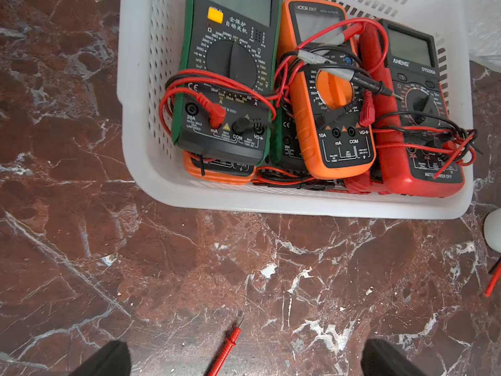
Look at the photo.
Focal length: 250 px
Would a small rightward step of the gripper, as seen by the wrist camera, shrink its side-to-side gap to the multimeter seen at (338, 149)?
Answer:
Yes
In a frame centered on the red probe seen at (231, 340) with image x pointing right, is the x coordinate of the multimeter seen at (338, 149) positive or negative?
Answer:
Positive
